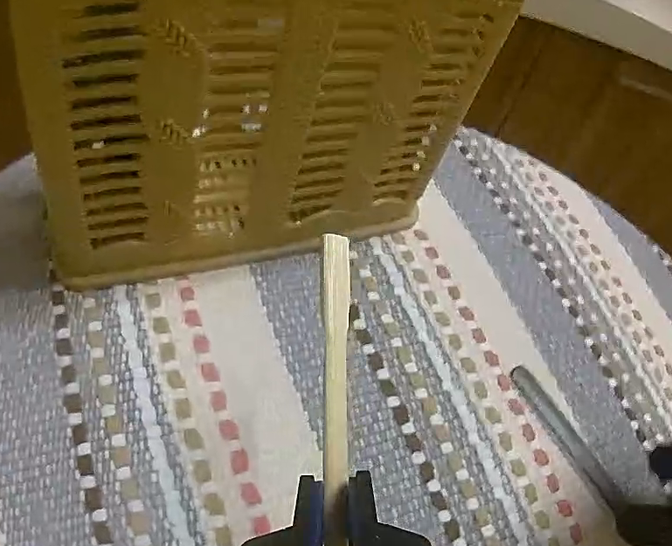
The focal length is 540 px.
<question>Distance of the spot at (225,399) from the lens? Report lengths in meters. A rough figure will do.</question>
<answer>0.20 meters</answer>
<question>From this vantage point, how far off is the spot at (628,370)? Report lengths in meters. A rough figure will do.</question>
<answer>0.26 meters</answer>
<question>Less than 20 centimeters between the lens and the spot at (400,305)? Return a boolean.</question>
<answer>false</answer>
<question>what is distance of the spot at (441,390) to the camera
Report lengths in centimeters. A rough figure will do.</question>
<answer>23 centimeters</answer>
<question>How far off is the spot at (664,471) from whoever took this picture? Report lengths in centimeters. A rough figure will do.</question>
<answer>20 centimeters</answer>
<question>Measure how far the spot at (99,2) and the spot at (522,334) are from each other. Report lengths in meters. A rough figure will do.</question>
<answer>0.23 meters</answer>
